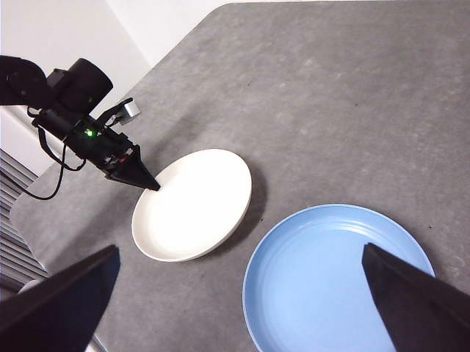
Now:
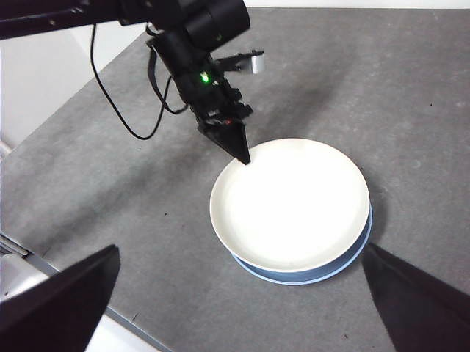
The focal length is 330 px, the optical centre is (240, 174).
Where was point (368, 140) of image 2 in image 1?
[441, 186]
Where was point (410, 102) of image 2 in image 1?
out of view
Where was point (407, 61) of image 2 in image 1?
out of view
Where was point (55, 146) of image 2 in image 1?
hidden
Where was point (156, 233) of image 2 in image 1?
[173, 281]
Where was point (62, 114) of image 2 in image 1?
hidden
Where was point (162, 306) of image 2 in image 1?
out of view
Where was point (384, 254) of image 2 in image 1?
on the gripper
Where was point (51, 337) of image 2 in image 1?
on the gripper
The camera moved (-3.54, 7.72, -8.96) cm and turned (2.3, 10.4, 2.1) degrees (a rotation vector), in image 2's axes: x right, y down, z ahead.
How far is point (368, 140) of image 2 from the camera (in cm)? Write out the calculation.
Match in image 1: (441, 186)
Lens distortion: small
Without the rotation = (441, 186) rotated by (-2.3, -10.4, -2.1) degrees = (367, 192)
Parallax in y = 192 − 140 = 52 px
Pixels from centre = 192 − 174 = 18 px
Depth = (focal length × move down − pixels from centre × move ahead) ÷ parallax = (330 × 7.72 − 18 × (-8.96)) ÷ 52 = (2547.6 − (-161.28)) ÷ 52 = 2708.88 ÷ 52 = 52.1 cm
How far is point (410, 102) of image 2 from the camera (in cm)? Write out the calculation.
Match in image 1: out of view, so can't triangulate
Estimated depth ≈ 54.5 cm
